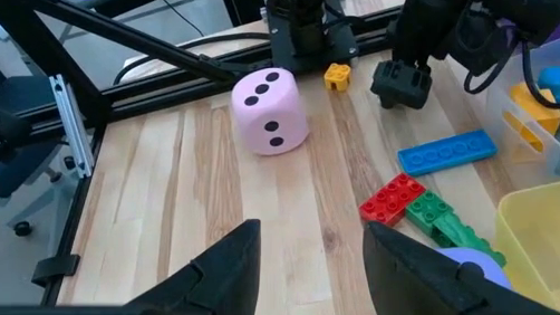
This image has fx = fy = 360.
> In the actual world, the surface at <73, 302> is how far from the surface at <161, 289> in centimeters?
approximately 43.1cm
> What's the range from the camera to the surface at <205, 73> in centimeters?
approximately 54.5cm
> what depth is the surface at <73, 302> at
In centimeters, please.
approximately 40.7cm
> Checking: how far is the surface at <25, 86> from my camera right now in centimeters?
approximately 135.9cm
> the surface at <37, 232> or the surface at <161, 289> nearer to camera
the surface at <161, 289>
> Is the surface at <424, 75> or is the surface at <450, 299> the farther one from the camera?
the surface at <424, 75>
